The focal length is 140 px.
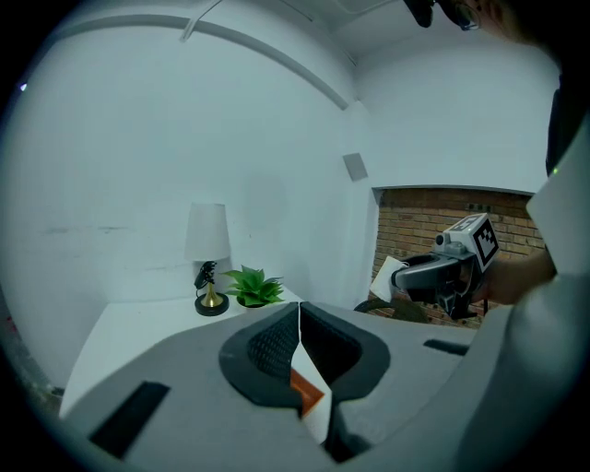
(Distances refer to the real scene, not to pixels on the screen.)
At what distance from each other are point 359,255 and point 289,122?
1.069 m

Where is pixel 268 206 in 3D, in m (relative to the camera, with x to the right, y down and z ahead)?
(-0.135, -0.142, 0.671)

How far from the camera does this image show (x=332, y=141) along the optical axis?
0.909m

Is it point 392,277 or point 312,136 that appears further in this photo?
point 312,136

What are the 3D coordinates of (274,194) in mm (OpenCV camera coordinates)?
(-110, -201, 683)

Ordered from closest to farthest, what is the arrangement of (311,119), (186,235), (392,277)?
(392,277), (186,235), (311,119)

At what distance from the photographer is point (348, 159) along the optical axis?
0.987m

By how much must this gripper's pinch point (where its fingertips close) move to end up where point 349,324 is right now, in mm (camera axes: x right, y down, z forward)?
(23, -2, -41)

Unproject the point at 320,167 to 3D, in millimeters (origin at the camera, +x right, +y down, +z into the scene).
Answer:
(160, -446, 859)

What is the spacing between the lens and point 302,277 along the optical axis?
2.862 feet

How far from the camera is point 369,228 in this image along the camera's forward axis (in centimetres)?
107.6

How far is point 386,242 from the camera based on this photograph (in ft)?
3.593

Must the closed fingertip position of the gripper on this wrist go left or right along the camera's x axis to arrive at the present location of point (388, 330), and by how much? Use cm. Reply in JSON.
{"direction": "right", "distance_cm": 3.6}

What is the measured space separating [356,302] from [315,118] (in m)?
1.515

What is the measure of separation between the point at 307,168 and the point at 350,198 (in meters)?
0.526

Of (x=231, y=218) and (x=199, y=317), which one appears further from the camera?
(x=231, y=218)

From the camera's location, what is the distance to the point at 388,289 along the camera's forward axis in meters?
0.171

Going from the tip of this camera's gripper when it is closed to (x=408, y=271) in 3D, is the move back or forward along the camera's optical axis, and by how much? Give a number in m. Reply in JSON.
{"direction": "forward", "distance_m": 0.042}

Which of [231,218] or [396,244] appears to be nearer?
[231,218]

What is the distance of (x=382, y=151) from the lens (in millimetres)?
920

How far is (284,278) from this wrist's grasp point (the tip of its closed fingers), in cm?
70.5

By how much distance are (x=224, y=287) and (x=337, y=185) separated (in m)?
0.981

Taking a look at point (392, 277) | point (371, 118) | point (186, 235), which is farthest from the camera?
point (371, 118)

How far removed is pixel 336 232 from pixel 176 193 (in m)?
0.986

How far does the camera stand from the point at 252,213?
24.55 inches

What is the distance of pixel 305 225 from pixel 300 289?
0.421m

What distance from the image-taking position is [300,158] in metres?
0.751
